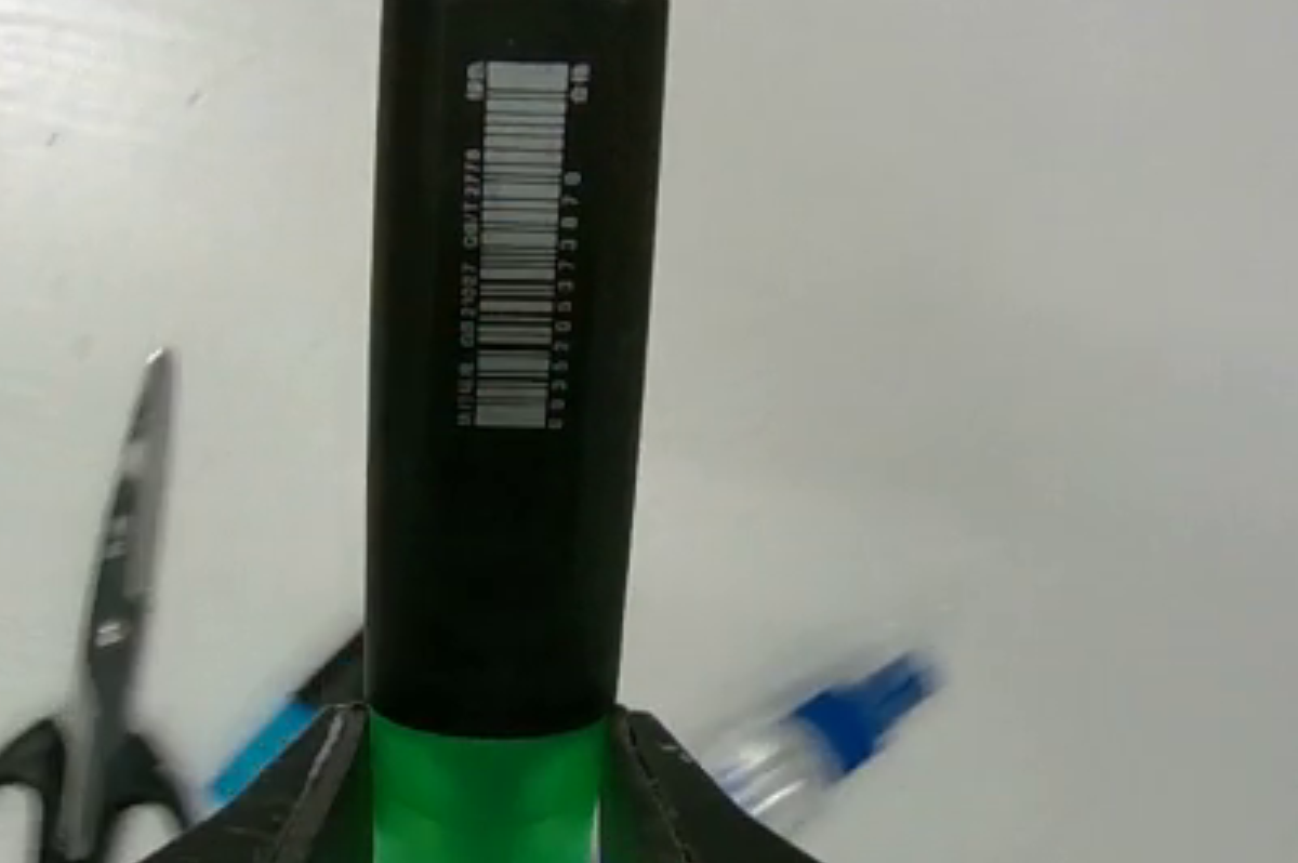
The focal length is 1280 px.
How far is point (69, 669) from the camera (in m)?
0.321
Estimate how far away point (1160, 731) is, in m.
0.382
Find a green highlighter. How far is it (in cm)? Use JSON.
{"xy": [517, 72], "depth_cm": 9.8}
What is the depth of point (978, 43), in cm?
35.0
